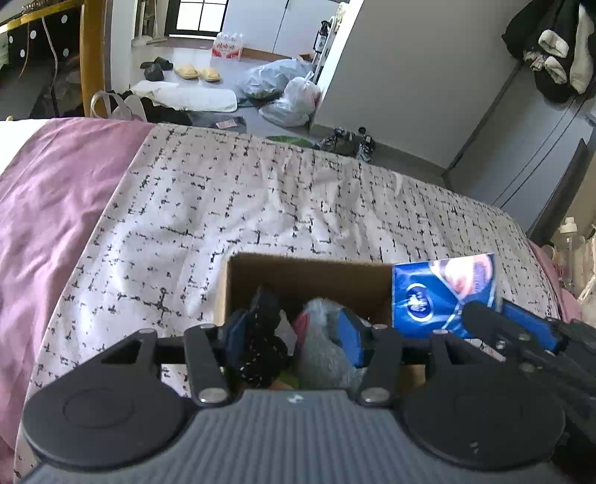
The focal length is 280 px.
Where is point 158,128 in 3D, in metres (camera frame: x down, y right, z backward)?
(-0.199, -0.224, -0.390)

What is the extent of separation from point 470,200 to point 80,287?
28.90 inches

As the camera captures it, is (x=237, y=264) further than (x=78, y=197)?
No

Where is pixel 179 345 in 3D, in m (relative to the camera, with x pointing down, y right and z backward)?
(0.035, -0.041, -0.089)

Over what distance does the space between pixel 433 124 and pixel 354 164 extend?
123.2 cm

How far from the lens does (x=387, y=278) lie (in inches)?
8.89

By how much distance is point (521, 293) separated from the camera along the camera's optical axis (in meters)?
0.41

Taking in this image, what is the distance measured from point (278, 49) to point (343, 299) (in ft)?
8.24

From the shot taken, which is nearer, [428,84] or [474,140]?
[428,84]

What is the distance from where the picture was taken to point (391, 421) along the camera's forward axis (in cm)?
5.0

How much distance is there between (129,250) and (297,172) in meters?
0.27

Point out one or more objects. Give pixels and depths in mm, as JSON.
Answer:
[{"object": "white black-checked cover", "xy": [260, 200], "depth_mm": 368}, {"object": "open cardboard box", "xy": [298, 275], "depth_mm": 214}]

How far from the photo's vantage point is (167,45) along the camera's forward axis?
6.298 feet

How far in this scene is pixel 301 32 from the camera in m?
1.85

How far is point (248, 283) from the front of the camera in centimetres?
21.6

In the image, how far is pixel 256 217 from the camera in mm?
351

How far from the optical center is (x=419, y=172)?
1503 millimetres

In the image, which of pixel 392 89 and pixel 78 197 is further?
pixel 392 89
